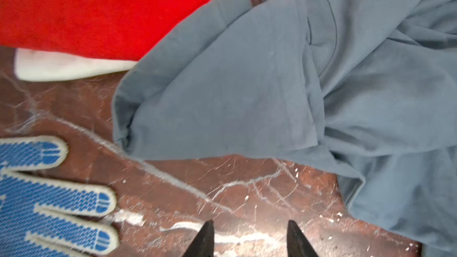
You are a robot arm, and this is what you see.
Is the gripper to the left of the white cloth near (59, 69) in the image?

No

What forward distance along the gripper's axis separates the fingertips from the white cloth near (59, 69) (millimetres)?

118

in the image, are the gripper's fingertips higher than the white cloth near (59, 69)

No

